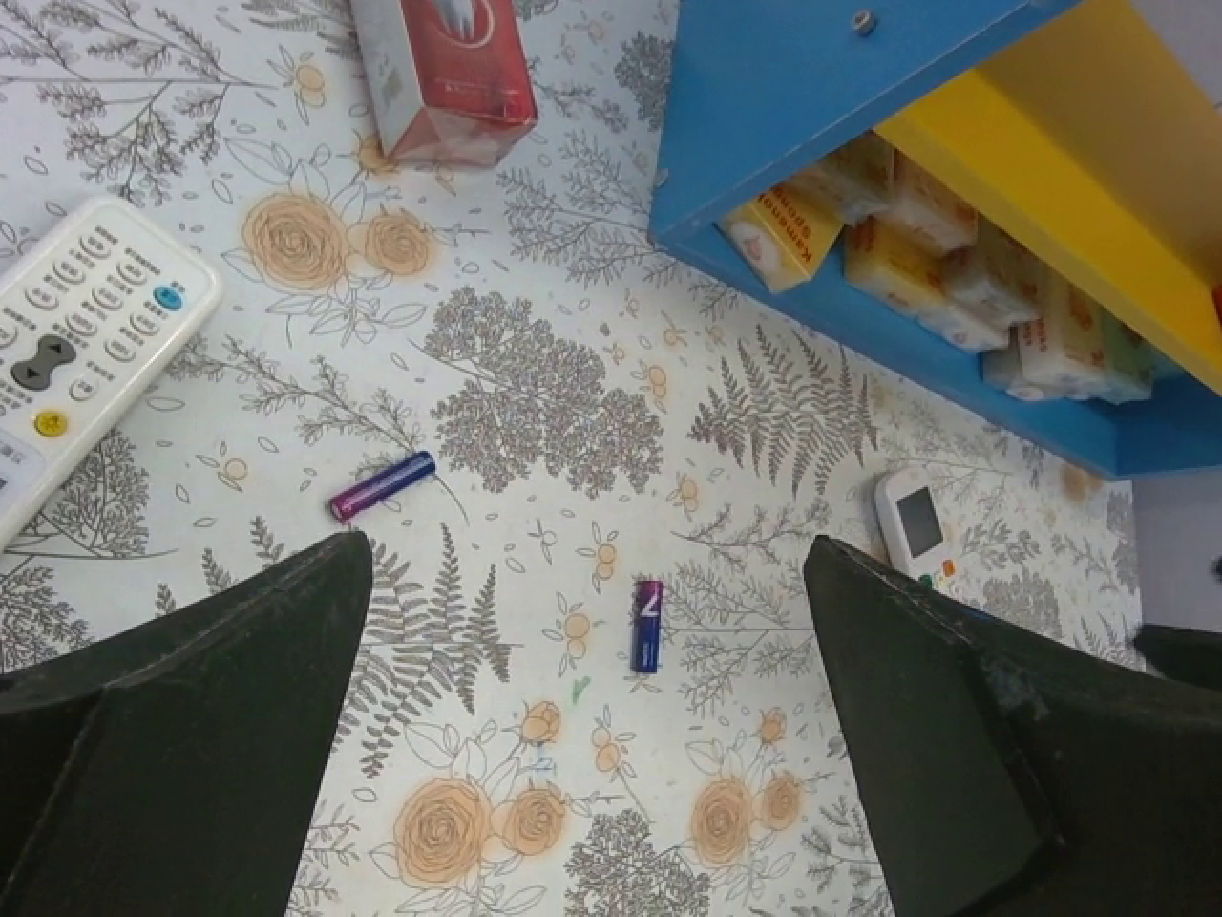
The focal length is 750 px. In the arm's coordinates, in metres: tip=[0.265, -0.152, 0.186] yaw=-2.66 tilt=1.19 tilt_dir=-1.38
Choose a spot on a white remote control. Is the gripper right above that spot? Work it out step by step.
White remote control: at (107, 297)
Where the gripper would land: (337, 590)
Gap right in the picture ≈ -0.086 m
Gap up in the picture ≈ 0.086 m
Picture right, in the arm's axes = (cos(yaw), sin(yaw)) = (cos(-2.66), sin(-2.66)) = (-0.886, -0.463)
Picture up, in the arm's axes = (-sin(yaw), cos(yaw)) = (0.463, -0.886)
Move = gap right × picture right + gap up × picture up = -0.086 × (-0.886, -0.463) + 0.086 × (0.463, -0.886) = (0.116, -0.036) m
Target = tip + move = (0.265, -0.152) + (0.116, -0.036) = (0.381, -0.188) m
Length of the move = √(0.116² + (-0.036)²) = 0.121 m
Lined up (within 0.02 m)? 0.121 ≥ 0.02, so no
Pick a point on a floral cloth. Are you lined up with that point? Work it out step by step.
Floral cloth: at (625, 421)
Where the gripper would land: (337, 590)
Gap right in the picture ≈ 0.131 m
Gap up in the picture ≈ 0.086 m
Picture right, in the arm's axes = (cos(yaw), sin(yaw)) = (cos(-2.66), sin(-2.66)) = (-0.886, -0.463)
Picture up, in the arm's axes = (-sin(yaw), cos(yaw)) = (0.463, -0.886)
Move = gap right × picture right + gap up × picture up = 0.131 × (-0.886, -0.463) + 0.086 × (0.463, -0.886) = (-0.076, -0.137) m
Target = tip + move = (0.265, -0.152) + (-0.076, -0.137) = (0.189, -0.289) m
Length of the move = √((-0.076)² + (-0.137)²) = 0.157 m
Lined up (within 0.02 m)? 0.157 ≥ 0.02, so no
